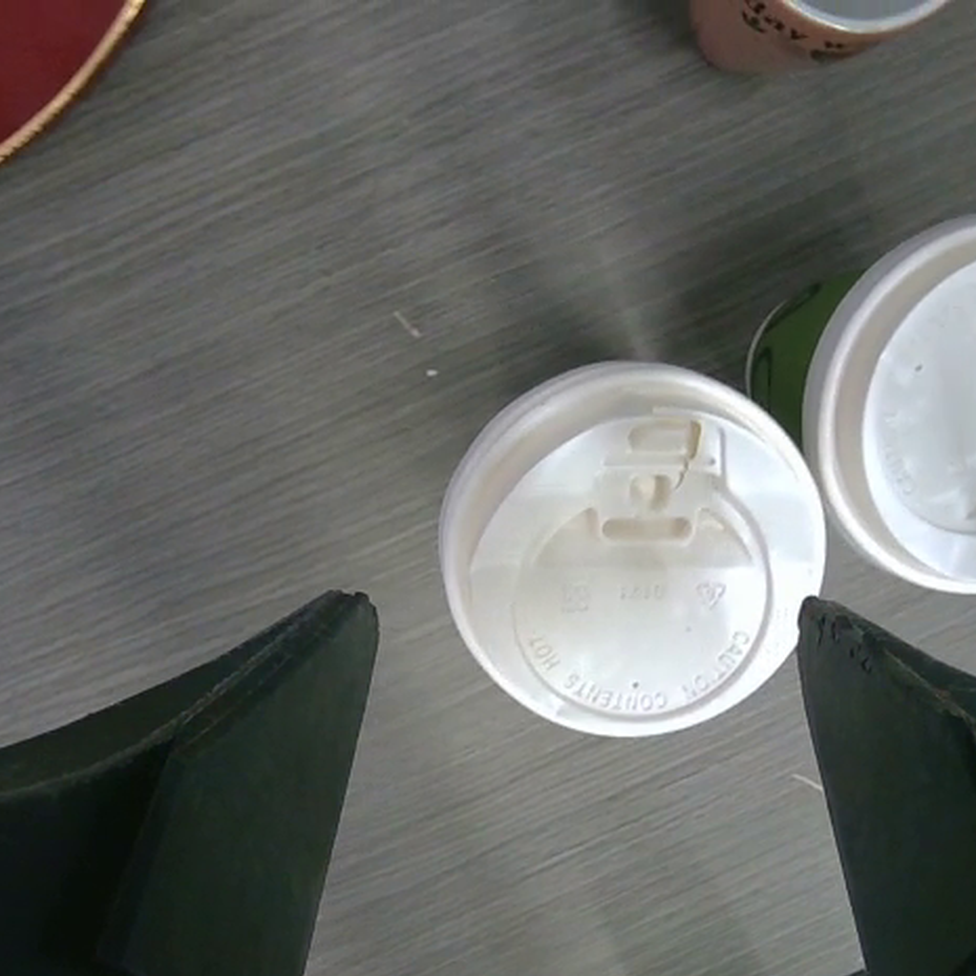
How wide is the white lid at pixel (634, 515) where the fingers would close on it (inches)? Edge to edge, the white lid at pixel (634, 515) spans 3.5 in.
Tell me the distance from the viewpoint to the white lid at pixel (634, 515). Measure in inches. The depth of the white lid at pixel (634, 515) is 7.2 in.
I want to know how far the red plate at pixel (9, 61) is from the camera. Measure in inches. Seen from the camera, the red plate at pixel (9, 61) lies at a depth of 9.4 in.
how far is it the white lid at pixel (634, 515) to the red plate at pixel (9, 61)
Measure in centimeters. A string stretched from the white lid at pixel (634, 515) to the red plate at pixel (9, 61) would measure 23.2 cm.
